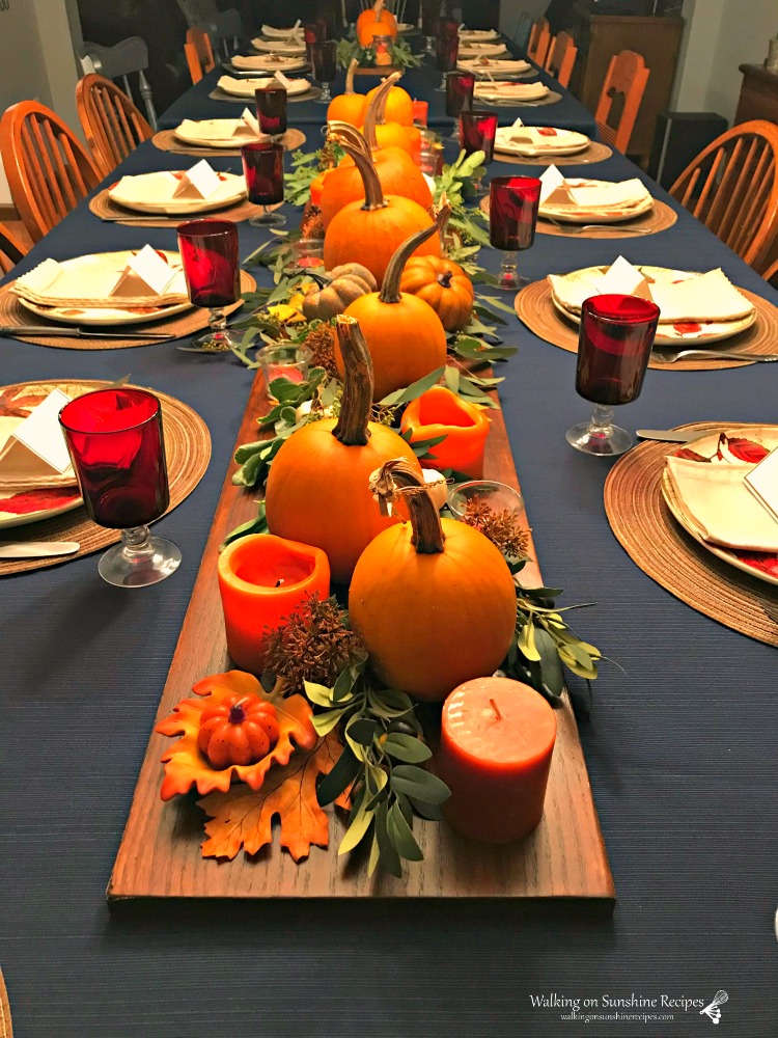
Which one is more in the foreground, the cream dinner plate at pixel 665,329 or the spot at 775,822?
Answer: the spot at 775,822
Of the wooden plank table runner at pixel 323,872 and the orange gourd at pixel 335,468, which has the smaller depth?
Answer: the wooden plank table runner
Between the eucalyptus leaf sprig at pixel 378,766 and the spot at 617,635, what's closest to the camera?
Answer: the eucalyptus leaf sprig at pixel 378,766
Give me the depth of the spot at 50,347. Give it in centimeters.
Answer: 149.2 centimeters
Next, the distance between the wooden plank table runner at pixel 323,872 and the spot at 617,635. Give it in centimeters.
Answer: 33.1 centimeters
